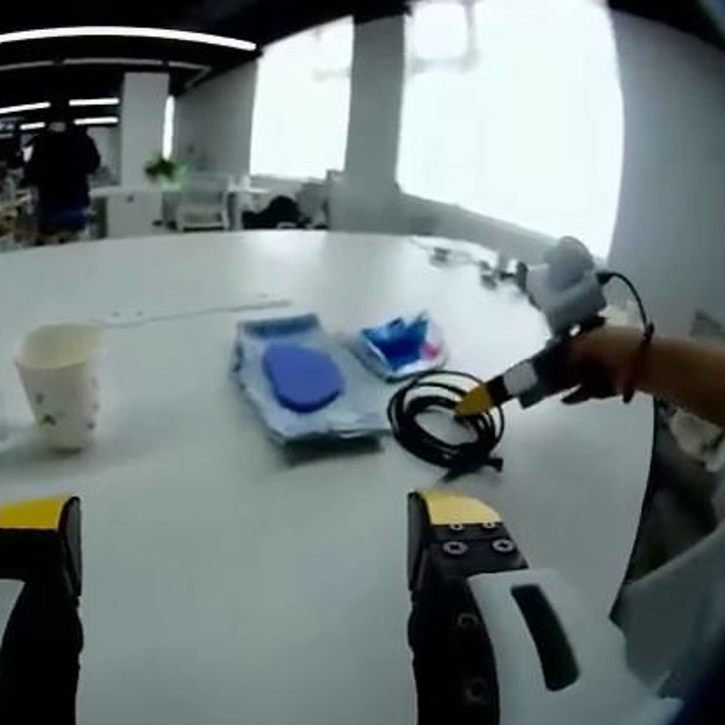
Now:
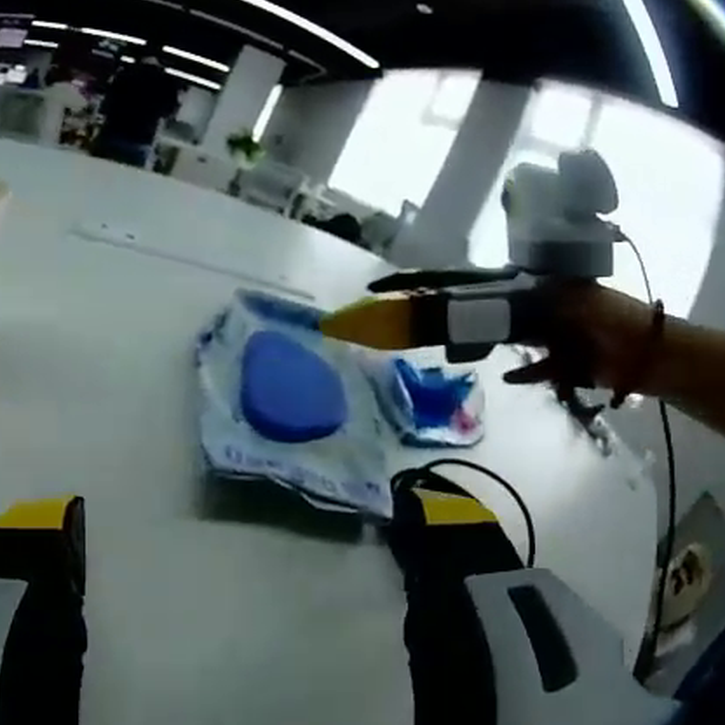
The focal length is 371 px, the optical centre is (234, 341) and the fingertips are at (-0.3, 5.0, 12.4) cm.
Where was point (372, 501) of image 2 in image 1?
[376, 422]
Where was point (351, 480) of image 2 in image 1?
[360, 416]
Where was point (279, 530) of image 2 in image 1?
[332, 457]
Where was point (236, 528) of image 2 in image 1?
[308, 465]
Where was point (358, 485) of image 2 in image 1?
[365, 417]
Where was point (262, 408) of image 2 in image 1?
[292, 398]
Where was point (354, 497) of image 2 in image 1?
[366, 424]
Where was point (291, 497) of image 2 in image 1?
[331, 437]
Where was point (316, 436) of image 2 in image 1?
[330, 400]
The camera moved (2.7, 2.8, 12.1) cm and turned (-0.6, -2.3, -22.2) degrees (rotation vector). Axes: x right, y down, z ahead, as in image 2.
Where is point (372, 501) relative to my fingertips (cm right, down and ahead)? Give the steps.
Same point in image 1: (376, 422)
Lens distortion: significant, but it mostly cancels in the depth
Without the rotation = (376, 422) rotated by (0.6, 2.3, 22.2) degrees = (351, 470)
Shift in y = 470 − 501 = -31 px
Pixels from centre = 470 − 341 = 129 px
Depth = (focal length × move down − pixels from centre × move ahead) ÷ shift = (371 × 2.8 − 129 × 12.1) ÷ (-31) = (1038.8 − 1560.9) ÷ (-31) = -522.1 ÷ (-31) = 16.8 cm
Right of the camera ≈ 7.0 cm
Down from the camera ≈ 8.2 cm
Offset = (right, down, depth) − fingertips = (7.0, 8.2, 16.8) − (-0.3, 5.0, 12.4) = (7.3, 3.2, 4.4) cm
Would the fingertips close on that exact spot? no
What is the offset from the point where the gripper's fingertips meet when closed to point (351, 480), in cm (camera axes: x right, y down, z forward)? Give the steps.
Same point in image 1: (360, 416)
Lens distortion: significant, but it mostly cancels in the depth
Without the rotation = (360, 416) rotated by (0.6, 2.3, 22.2) degrees = (339, 458)
Shift in y = 458 − 480 = -22 px
Pixels from centre = 458 − 341 = 117 px
Depth = (focal length × move down − pixels from centre × move ahead) ÷ shift = (371 × 2.8 − 117 × 12.1) ÷ (-22) = (1038.8 − 1415.7) ÷ (-22) = -376.9 ÷ (-22) = 17.1 cm
Right of the camera ≈ 5.8 cm
Down from the camera ≈ 7.0 cm
Offset = (right, down, depth) − fingertips = (5.8, 7.0, 17.1) − (-0.3, 5.0, 12.4) = (6.1, 2.0, 4.7) cm
Would the fingertips close on that exact spot? no
